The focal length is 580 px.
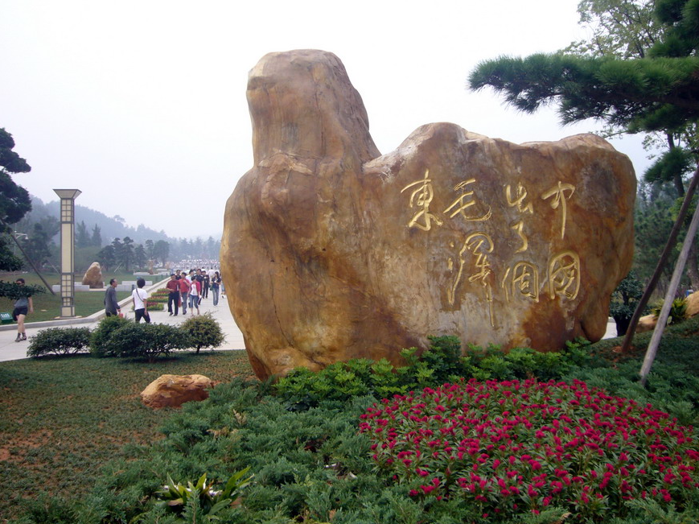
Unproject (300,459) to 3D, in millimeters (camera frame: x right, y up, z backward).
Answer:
(-297, -1200, -3553)

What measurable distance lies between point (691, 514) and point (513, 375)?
237 centimetres

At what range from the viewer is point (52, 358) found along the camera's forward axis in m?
8.47

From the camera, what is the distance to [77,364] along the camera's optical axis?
7.82 m

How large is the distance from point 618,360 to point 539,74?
361 centimetres

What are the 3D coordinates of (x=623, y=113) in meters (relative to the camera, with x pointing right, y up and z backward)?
(3.07, 1.67, -6.31)

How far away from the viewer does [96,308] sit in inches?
721

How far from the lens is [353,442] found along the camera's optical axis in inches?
142

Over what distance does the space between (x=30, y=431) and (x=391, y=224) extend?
11.5 feet

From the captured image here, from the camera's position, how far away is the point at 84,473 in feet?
13.1

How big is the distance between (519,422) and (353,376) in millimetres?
1479

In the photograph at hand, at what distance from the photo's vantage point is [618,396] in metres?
4.52

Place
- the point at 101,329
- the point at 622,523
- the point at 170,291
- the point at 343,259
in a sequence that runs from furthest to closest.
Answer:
1. the point at 170,291
2. the point at 101,329
3. the point at 343,259
4. the point at 622,523

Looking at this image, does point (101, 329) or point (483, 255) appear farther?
point (101, 329)

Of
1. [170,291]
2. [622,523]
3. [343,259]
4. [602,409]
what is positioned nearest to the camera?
[622,523]

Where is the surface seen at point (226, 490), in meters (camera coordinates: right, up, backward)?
(-0.65, -1.21, -3.12)

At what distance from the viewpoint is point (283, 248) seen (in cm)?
524

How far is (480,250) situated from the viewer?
5.56 metres

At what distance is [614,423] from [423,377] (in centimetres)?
162

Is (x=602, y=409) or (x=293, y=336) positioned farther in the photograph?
(x=293, y=336)

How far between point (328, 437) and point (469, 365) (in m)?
1.77

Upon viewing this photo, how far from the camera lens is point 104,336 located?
8.19m
